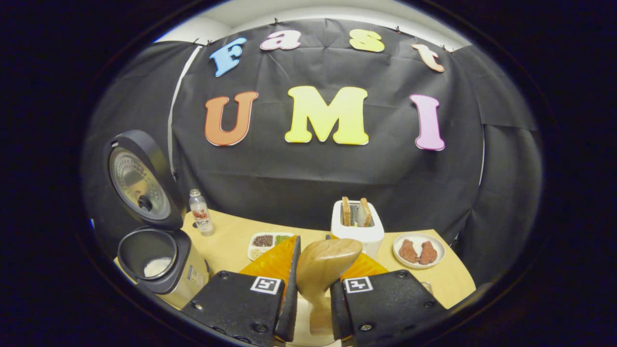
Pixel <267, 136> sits 632mm from the camera.
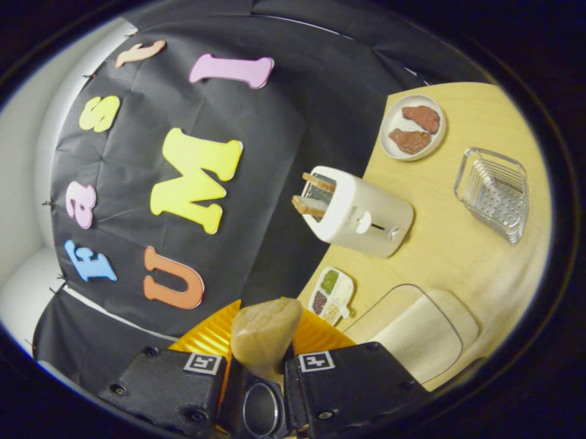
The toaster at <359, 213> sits 299mm from the camera.
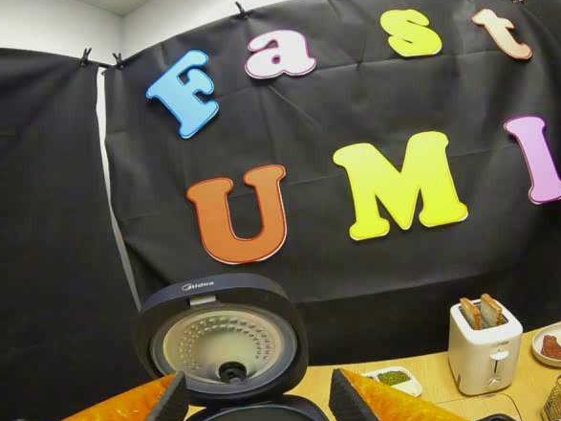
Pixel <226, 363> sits 375mm from the camera.
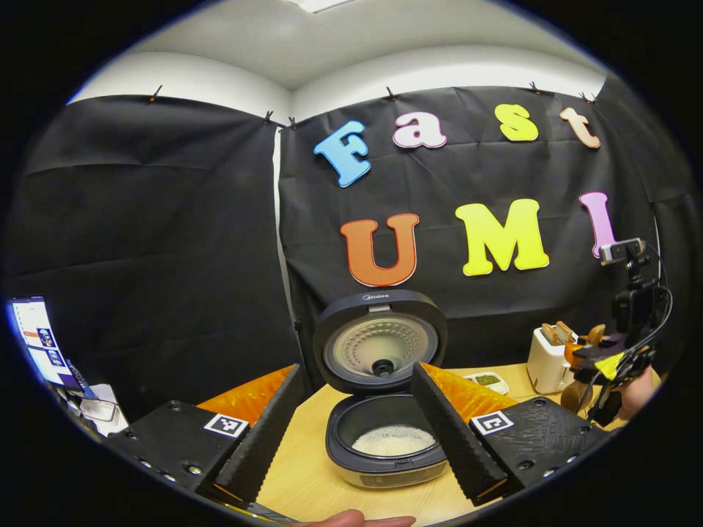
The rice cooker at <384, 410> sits 366mm from the camera.
